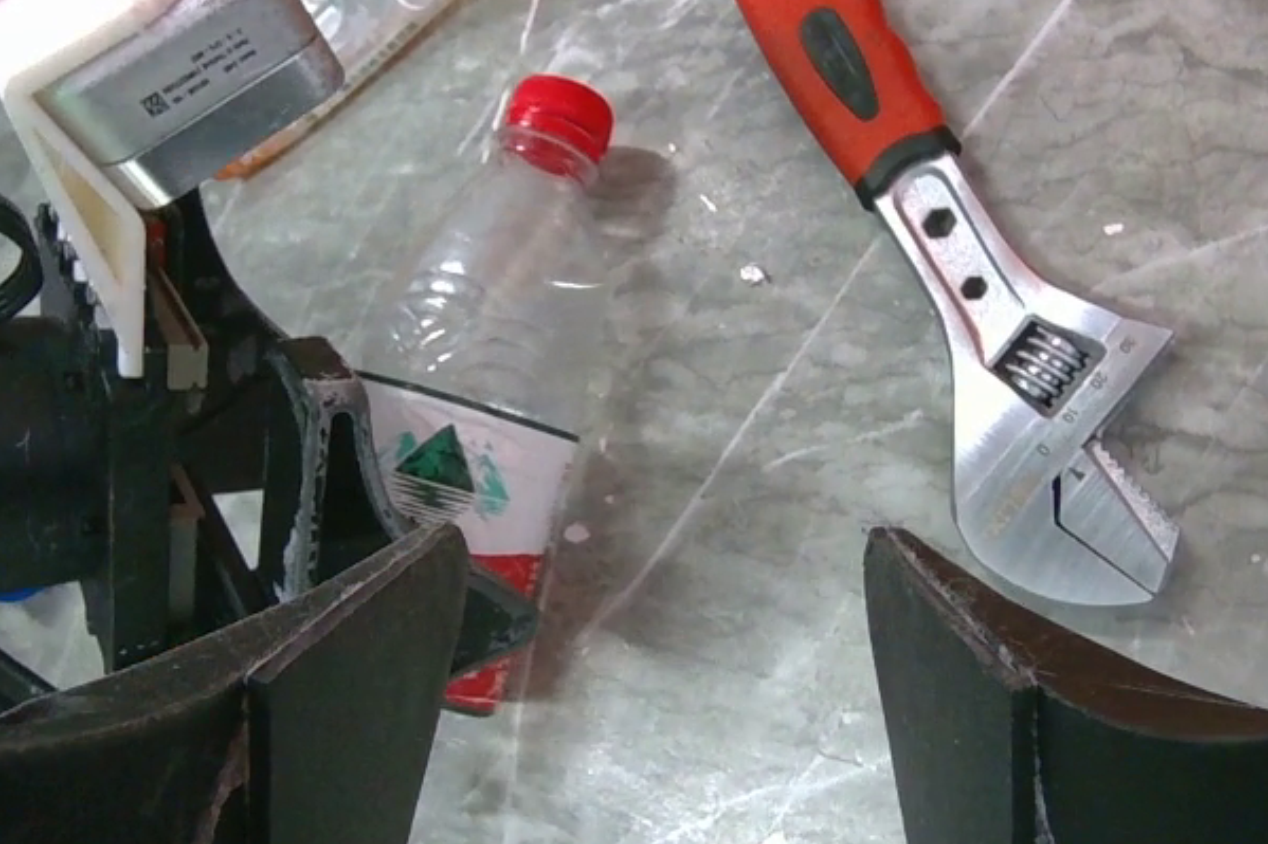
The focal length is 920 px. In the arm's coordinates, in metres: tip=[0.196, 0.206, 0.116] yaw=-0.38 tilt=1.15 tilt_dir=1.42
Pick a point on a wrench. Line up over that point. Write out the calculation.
Wrench: pixel (972, 288)
Where the gripper would land: (864, 585)
Gap right in the image ≈ 0.034 m
Gap up in the image ≈ 0.073 m
Image right, in the arm's axes = (cos(yaw), sin(yaw)) = (cos(-0.38), sin(-0.38)) = (0.929, -0.371)
Image up, in the arm's axes = (-sin(yaw), cos(yaw)) = (0.371, 0.929)
Move = gap right × image right + gap up × image up = 0.034 × (0.929, -0.371) + 0.073 × (0.371, 0.929) = (0.059, 0.055) m
Target = tip + move = (0.196, 0.206) + (0.059, 0.055) = (0.255, 0.261) m
Distance to move = √(0.059² + 0.055²) = 0.081 m
Lined up already (within 0.02 m)? 0.081 ≥ 0.02, so no
